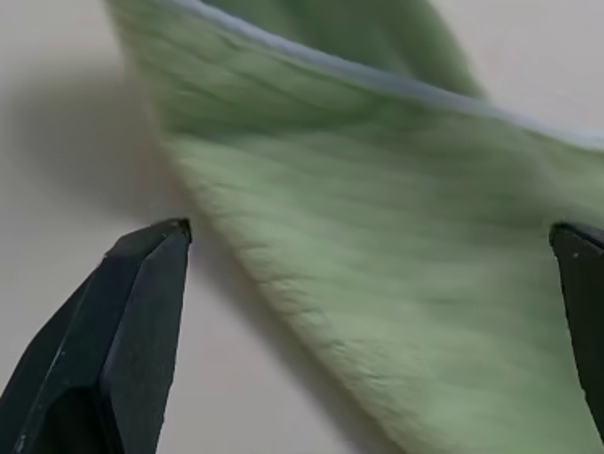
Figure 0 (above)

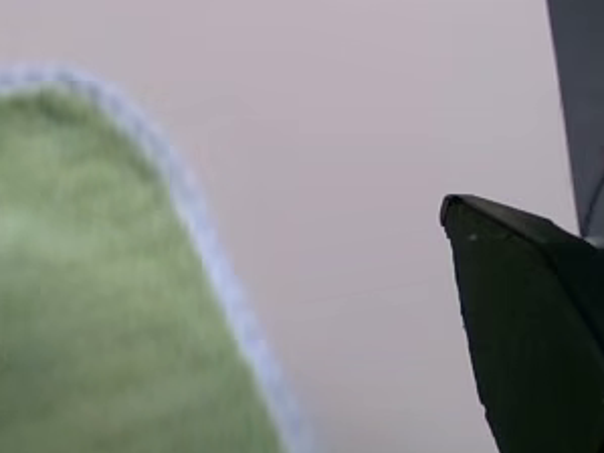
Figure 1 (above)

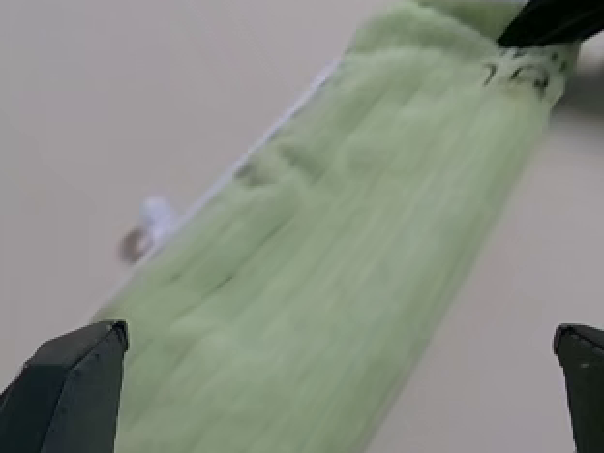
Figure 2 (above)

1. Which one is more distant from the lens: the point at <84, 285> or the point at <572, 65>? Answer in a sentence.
The more distant is the point at <572, 65>.
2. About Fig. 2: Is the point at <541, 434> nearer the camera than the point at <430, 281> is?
Yes
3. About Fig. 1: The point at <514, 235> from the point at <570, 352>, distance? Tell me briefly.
About 0.022 meters apart.
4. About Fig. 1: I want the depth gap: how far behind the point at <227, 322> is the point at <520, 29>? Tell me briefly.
0.086 meters more distance.
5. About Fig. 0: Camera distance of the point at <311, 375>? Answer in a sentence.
It's 0.243 meters away.
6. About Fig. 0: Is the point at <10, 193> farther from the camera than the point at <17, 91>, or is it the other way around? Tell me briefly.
the point at <17, 91>
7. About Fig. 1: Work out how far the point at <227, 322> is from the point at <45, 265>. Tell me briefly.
Around 0.055 meters, point to point.
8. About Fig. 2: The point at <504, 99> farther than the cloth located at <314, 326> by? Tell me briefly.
Just about 0.110 meters.
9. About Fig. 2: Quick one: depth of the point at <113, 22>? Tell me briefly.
Depth: 0.474 meters.
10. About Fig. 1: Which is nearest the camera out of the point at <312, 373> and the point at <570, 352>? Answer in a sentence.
It looks like the point at <570, 352> is nearer.
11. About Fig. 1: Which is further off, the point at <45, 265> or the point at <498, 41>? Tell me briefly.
The point at <498, 41>, I'd say.
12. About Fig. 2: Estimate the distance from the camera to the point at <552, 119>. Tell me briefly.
About 0.392 meters from the camera.
